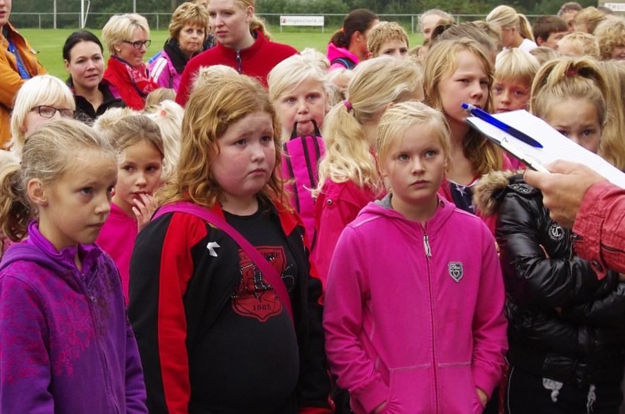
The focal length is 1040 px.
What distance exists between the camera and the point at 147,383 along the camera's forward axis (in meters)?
3.27

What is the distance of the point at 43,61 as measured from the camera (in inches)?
1150

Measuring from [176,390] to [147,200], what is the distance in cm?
103

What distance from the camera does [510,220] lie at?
381cm

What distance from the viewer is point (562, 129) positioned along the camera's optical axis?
3.93 m

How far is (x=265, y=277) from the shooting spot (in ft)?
11.3

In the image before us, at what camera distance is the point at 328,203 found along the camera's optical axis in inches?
169

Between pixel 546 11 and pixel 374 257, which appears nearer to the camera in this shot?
pixel 374 257

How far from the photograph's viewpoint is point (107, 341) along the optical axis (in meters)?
3.01

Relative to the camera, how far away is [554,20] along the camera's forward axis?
1214 centimetres

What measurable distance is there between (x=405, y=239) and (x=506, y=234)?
0.38 m

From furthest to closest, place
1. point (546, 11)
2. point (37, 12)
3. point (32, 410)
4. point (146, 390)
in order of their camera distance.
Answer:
1. point (546, 11)
2. point (37, 12)
3. point (146, 390)
4. point (32, 410)

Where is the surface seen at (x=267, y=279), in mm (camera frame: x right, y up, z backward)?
(-150, -238, -3439)

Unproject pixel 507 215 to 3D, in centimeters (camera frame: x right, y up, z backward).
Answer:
(69, -3, -382)

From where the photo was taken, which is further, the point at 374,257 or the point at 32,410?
the point at 374,257

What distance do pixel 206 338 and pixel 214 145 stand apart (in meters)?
0.63

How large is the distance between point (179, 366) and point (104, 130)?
1.22m

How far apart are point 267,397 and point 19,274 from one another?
96cm

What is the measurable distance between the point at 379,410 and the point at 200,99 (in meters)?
1.20

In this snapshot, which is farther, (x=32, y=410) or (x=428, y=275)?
(x=428, y=275)

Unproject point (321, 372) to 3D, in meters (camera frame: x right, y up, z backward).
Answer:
(0.03, -0.57, -3.67)

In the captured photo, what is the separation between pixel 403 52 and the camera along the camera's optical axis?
8034mm

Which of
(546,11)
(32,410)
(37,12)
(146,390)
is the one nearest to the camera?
(32,410)
